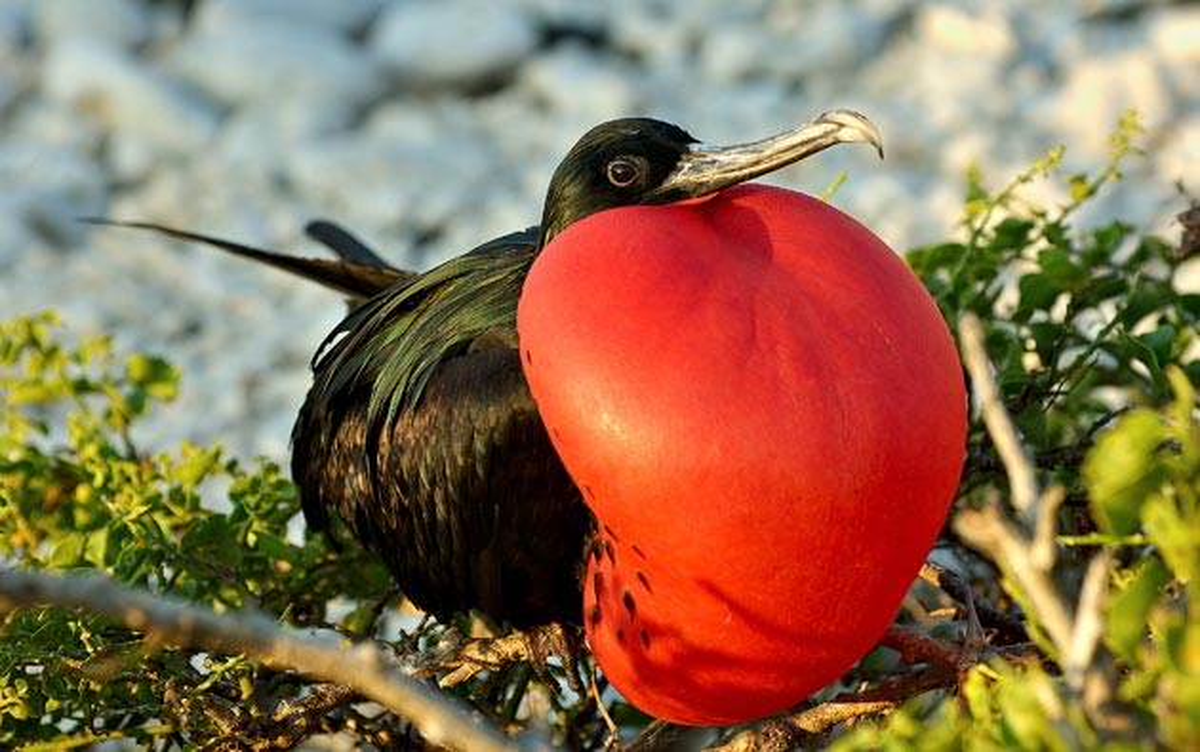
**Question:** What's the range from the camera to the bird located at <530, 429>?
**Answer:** Roughly 1.45 meters

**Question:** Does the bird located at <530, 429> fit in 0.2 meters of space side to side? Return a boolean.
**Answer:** False

